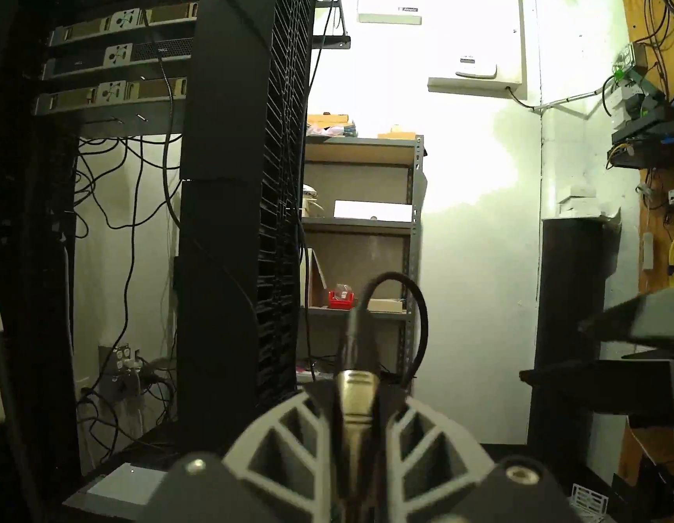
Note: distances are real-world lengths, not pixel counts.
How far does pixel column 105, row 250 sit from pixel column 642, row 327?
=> approximately 162.1 cm
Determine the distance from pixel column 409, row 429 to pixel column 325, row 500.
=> approximately 3.1 cm
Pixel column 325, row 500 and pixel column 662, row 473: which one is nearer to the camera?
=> pixel column 325, row 500
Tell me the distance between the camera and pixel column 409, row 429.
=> approximately 9.2 cm
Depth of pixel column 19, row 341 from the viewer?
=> approximately 83.3 cm
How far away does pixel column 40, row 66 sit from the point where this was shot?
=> approximately 82.7 cm
